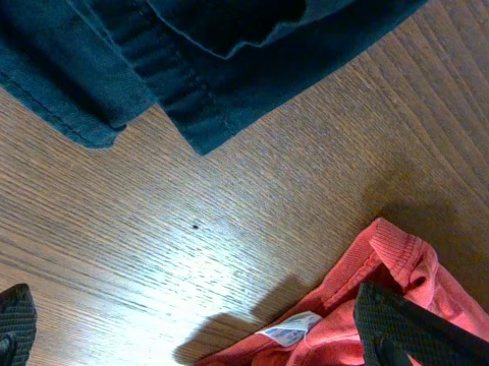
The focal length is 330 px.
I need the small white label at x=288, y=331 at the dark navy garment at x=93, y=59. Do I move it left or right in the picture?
left
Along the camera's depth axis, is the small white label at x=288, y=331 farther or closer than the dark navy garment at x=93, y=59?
farther
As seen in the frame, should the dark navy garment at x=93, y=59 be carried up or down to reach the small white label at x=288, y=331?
down
